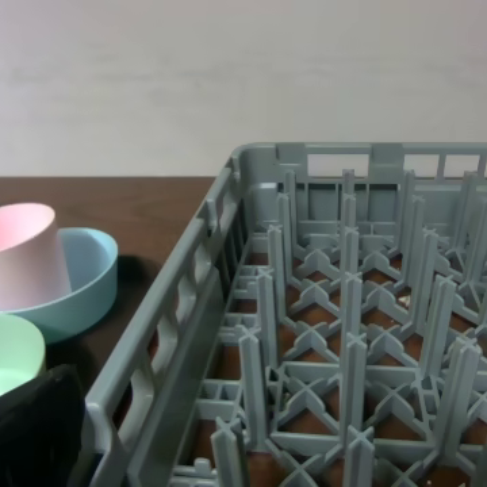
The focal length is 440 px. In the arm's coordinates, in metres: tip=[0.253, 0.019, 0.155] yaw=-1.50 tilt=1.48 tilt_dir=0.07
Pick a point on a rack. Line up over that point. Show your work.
Rack: at (403, 311)
Where the gripper would land: below the picture
Offset right in the picture ≈ 0.081 m
Offset up in the picture ≈ 0.210 m
Picture right, in the arm's axes = (cos(yaw), sin(yaw)) = (cos(-1.50), sin(-1.50)) = (0.071, -0.997)
Picture up, in the arm's axes = (-sin(yaw), cos(yaw)) = (0.997, 0.071)
Move = offset right · picture right + offset up · picture up = 0.081 · (0.071, -0.997) + 0.210 · (0.997, 0.071) = (0.215, -0.066) m
Target = tip + move = (0.253, 0.019) + (0.215, -0.066) = (0.468, -0.047) m
Length of the move = √(0.215² + (-0.066)²) = 0.225 m
Lined up before moving (within 0.02 m)? 0.225 ≥ 0.02, so no
